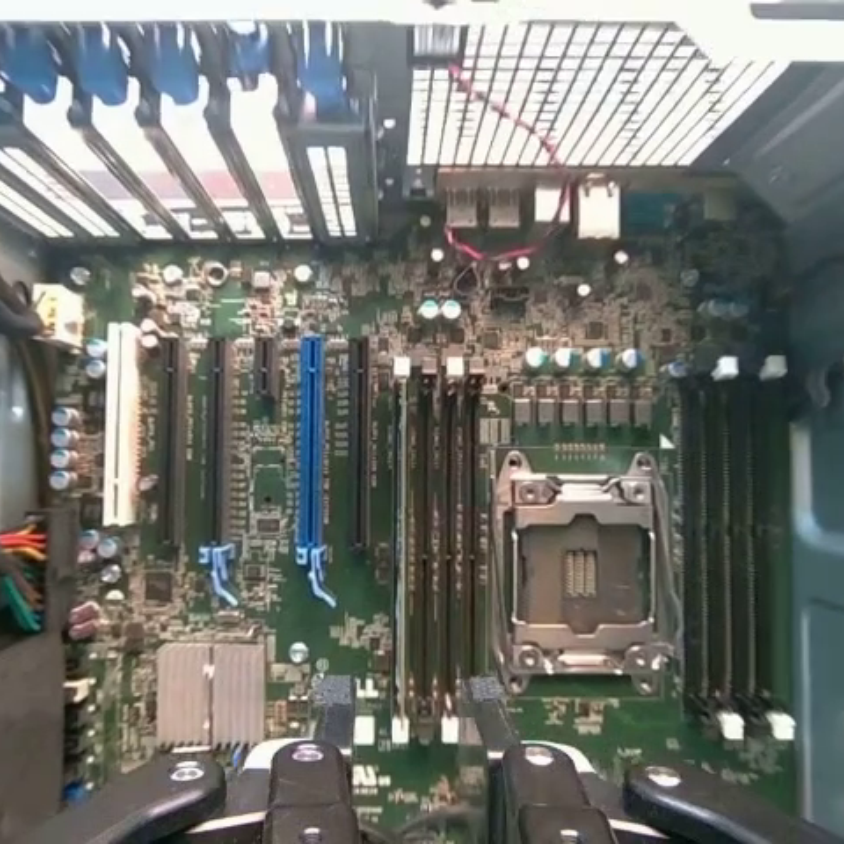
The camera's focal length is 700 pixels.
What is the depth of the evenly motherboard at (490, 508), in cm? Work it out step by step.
Actual span ≈ 30.5 cm
Endpoints: (83, 525), (784, 497)
Span in the image = √((784 − 83)² + (525 − 497)²) = 702 px
Distance from the camera = focal length × actual span ÷ span in the image = 700 × 30.5 ÷ 702 = 30.4 cm
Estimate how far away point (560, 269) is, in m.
0.306
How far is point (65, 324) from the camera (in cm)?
29.2
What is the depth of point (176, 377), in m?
0.296
